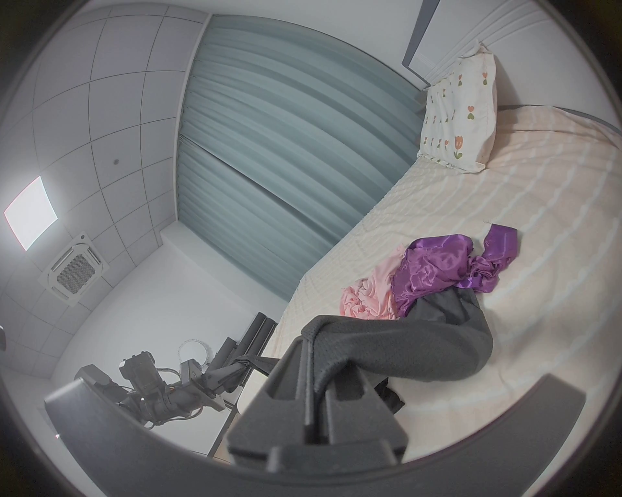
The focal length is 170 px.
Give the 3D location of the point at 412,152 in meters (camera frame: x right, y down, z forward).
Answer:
(0.834, -0.781, 1.117)

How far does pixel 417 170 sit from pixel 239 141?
1.698m

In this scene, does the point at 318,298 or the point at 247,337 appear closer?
the point at 318,298

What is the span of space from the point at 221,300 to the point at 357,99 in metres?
3.388

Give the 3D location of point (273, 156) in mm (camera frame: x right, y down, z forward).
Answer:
(-361, -918, 1516)

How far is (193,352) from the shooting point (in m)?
2.089

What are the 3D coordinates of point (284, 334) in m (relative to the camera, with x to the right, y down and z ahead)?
(-0.185, 0.619, 1.122)

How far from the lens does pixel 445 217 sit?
1.382 feet

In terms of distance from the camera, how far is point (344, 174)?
141.5cm

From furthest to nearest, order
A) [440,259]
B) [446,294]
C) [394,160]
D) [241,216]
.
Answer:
[241,216], [394,160], [440,259], [446,294]

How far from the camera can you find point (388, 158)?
120.7cm

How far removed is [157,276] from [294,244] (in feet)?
8.792

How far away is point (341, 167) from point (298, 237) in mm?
979

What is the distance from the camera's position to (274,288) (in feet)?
9.713

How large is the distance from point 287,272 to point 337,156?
1782mm

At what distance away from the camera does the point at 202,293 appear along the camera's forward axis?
2.666 metres

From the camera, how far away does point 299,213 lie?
72.71 inches

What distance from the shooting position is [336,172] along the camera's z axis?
1.432 metres

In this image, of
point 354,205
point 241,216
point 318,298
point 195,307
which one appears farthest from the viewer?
point 195,307

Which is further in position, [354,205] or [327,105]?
[354,205]

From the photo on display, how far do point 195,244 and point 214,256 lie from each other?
44.6 centimetres

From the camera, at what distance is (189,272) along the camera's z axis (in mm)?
2731

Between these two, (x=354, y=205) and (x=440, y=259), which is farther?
(x=354, y=205)
